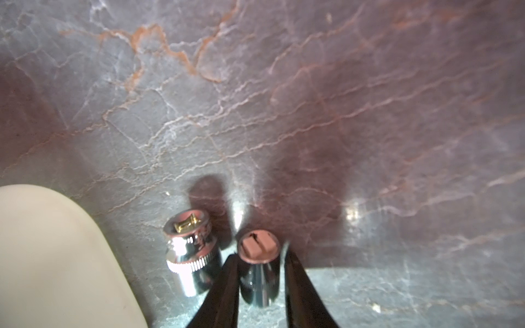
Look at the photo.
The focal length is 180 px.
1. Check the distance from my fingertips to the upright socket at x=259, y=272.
approx. 1.8 centimeters
